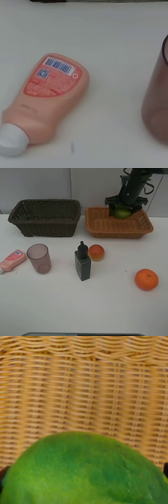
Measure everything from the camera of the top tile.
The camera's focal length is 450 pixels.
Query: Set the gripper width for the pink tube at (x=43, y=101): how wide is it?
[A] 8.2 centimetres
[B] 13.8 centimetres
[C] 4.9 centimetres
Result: C
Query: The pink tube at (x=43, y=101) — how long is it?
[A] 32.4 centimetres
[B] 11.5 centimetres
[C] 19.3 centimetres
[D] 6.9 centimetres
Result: B
